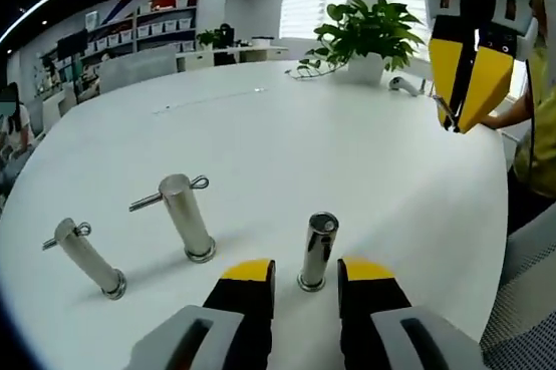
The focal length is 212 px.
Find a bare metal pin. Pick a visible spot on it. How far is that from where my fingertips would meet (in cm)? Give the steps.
Where the fingertips would meet: at (310, 265), depth ≈ 11.6 cm
Bare metal pin: at (319, 249), depth ≈ 9.7 cm
Forward = object depth - fingertip depth = 9.7 - 11.6 = -1.9 cm
Right of the fingertips ≈ 0.3 cm
Down from the fingertips ≈ -1.9 cm
Distance = sqrt(forward^2 + right^2 + down^2) = sqrt((-1.9)^2 + 0.3^2 + (-1.9)^2) = 2.7 cm
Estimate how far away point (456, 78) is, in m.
0.08
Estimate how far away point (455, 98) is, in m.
0.08
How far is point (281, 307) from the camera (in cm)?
10.9
